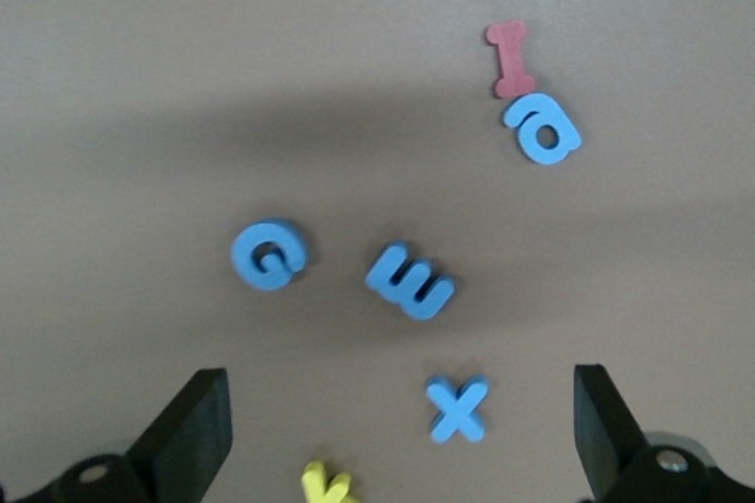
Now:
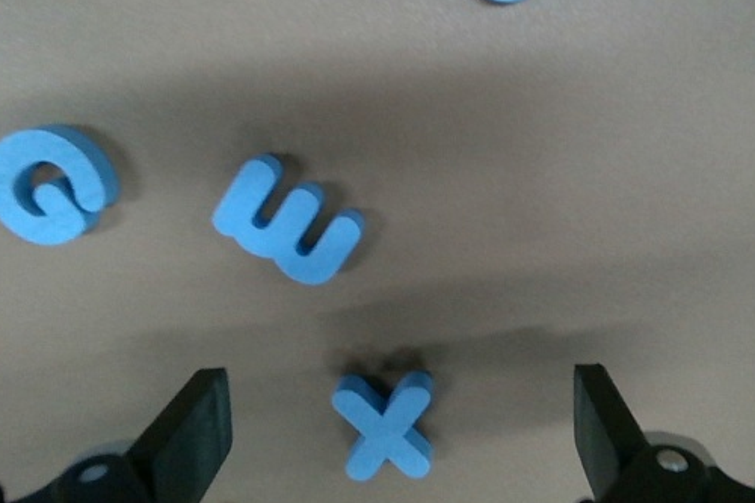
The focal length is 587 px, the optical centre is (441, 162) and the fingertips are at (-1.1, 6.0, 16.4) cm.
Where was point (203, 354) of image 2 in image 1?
[349, 360]
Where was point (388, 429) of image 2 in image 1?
[459, 410]
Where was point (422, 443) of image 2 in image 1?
[480, 419]
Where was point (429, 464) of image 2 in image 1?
[483, 433]
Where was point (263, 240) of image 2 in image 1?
[394, 292]
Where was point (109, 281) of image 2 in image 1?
[298, 313]
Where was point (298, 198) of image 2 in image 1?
[417, 268]
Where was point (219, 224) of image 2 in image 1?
[369, 282]
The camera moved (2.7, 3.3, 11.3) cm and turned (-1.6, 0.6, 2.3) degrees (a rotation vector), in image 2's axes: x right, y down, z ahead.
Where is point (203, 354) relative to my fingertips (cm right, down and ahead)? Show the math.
Match in image 1: (349, 360)
Lens distortion: small
With the camera's turn undone = (349, 360) rotated by (1.6, -0.6, -2.3) degrees = (351, 346)
Parallax in x = 351 - 203 = 148 px
Pixels from centre = 351 - 441 = -90 px
Depth = (focal length · move right - pixels from centre · move ahead) / parallax = (587 · 2.7 - (-90) · 11.3) / 148 = (1584.9 - (-1017)) / 148 = 2601.9 / 148 = 17.6 cm
Right of the camera = (x - centre x) · depth / focal length = (203 - 441) · 17.6 / 587 = -7.1 cm
Down from the camera = (y - centre y) · depth / focal length = (354 - 162) · 17.6 / 587 = 5.8 cm
Offset = (right, down, depth) - fingertips = (-7.1, 5.8, 17.6) - (-1.1, 6.0, 16.4) = (-6.0, -0.2, 1.2) cm
Between the fingers? no
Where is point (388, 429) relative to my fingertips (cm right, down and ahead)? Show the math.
Match in image 1: (459, 410)
Lens distortion: small
With the camera's turn undone = (459, 410) rotated by (1.6, -0.6, -2.3) degrees = (462, 390)
Parallax in x = 462 - 388 = 74 px
Pixels from centre = 462 - 441 = 21 px
Depth = (focal length · move right - pixels from centre · move ahead) / parallax = (587 · 2.7 - 21 · 11.3) / 74 = (1584.9 - 237.3) / 74 = 1347.6 / 74 = 18.2 cm
Right of the camera = (x - centre x) · depth / focal length = (388 - 441) · 18.2 / 587 = -1.6 cm
Down from the camera = (y - centre y) · depth / focal length = (429 - 162) · 18.2 / 587 = 8.3 cm
Offset = (right, down, depth) - fingertips = (-1.6, 8.3, 18.2) - (-1.1, 6.0, 16.4) = (-0.5, 2.3, 1.8) cm
Between the fingers? no
